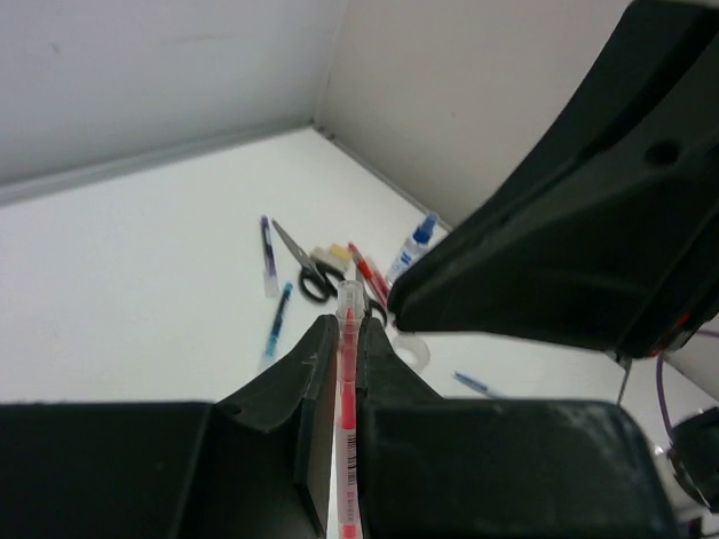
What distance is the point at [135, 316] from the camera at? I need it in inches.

Roughly 18.1 in.

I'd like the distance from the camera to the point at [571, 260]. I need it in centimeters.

Roughly 12.6 cm from the viewpoint.

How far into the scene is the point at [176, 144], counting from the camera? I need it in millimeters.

Looks like 722 mm.

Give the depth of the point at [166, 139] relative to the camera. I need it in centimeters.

The depth is 70.5 cm.

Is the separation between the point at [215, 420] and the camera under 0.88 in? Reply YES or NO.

NO

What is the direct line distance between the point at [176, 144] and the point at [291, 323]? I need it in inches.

Just about 15.5 in.

